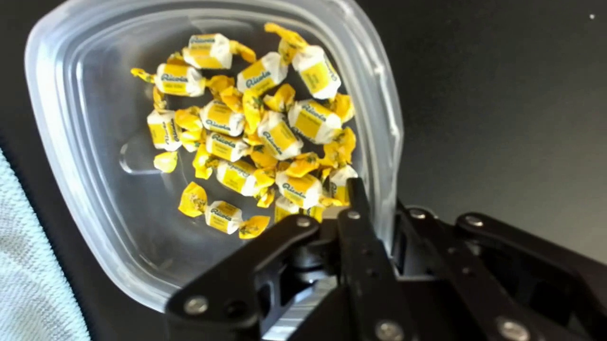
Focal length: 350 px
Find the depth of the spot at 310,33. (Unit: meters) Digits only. 0.163
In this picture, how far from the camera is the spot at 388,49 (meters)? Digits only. 0.177
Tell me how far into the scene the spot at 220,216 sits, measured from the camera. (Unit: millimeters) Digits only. 205
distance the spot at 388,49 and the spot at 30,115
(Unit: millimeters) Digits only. 253
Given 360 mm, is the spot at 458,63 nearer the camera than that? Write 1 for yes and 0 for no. 1
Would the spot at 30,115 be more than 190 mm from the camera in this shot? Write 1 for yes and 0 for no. 1
